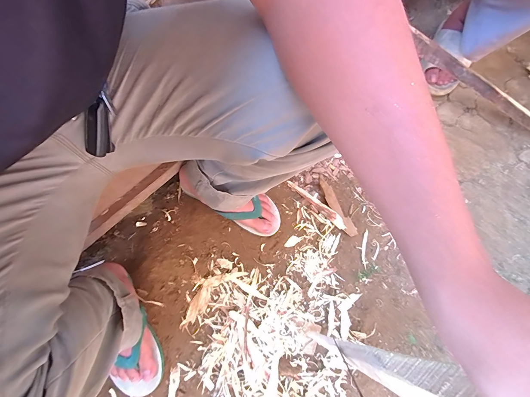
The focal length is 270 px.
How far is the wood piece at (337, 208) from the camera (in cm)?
68.2
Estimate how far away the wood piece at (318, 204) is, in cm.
69.3
